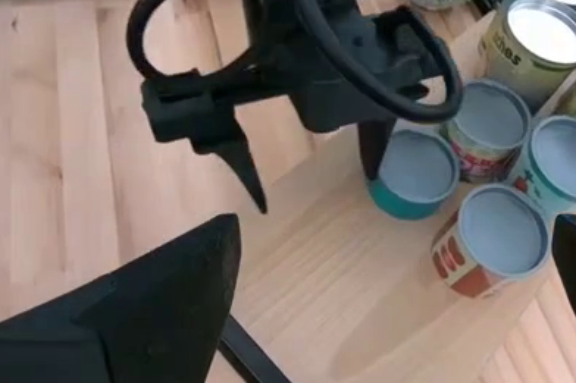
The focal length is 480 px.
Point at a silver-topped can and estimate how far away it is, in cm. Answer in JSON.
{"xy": [537, 41], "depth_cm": 34.9}
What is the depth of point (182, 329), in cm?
7.8
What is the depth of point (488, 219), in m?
0.32
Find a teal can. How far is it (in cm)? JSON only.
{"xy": [413, 184], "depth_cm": 34.8}
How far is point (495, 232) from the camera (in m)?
0.31
